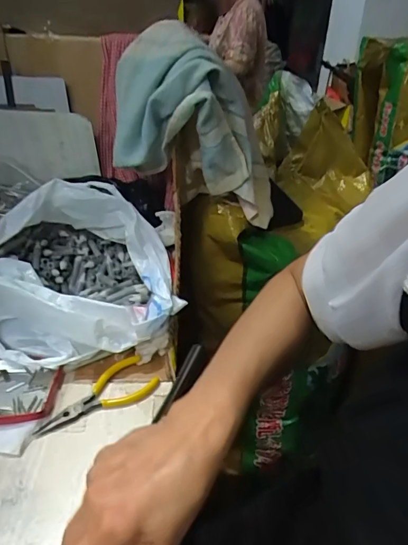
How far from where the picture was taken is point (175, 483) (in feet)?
0.808

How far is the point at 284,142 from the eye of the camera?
0.815 meters

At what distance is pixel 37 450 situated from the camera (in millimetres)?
386

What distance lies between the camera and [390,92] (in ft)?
4.781

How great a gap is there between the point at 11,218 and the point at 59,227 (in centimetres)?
8.6

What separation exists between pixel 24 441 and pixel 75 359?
0.094m

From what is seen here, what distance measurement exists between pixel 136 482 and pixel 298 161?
1.986 ft

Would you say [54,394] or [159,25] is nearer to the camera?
[54,394]

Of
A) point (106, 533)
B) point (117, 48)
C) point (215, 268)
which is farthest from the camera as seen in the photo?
point (215, 268)

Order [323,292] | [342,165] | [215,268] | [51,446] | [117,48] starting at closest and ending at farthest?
[323,292] < [51,446] < [117,48] < [215,268] < [342,165]

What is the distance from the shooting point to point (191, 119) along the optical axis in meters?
0.445

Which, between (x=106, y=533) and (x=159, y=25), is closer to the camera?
(x=106, y=533)

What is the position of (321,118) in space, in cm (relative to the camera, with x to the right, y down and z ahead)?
(19.3, -25.4, 68.4)

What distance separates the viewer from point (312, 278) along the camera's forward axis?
0.334 meters

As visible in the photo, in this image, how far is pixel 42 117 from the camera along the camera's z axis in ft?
1.816

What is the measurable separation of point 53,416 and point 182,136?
0.327m

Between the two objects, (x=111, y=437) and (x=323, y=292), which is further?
(x=111, y=437)

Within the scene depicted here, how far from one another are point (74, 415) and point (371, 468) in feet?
0.960

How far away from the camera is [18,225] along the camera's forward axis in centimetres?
53.0

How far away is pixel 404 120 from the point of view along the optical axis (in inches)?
56.76

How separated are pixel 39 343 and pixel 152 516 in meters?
0.277

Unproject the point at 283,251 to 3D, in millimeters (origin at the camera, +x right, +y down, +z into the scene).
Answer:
(103, -28, 534)

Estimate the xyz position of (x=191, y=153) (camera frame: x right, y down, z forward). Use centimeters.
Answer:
(-1.6, -14.6, 50.7)
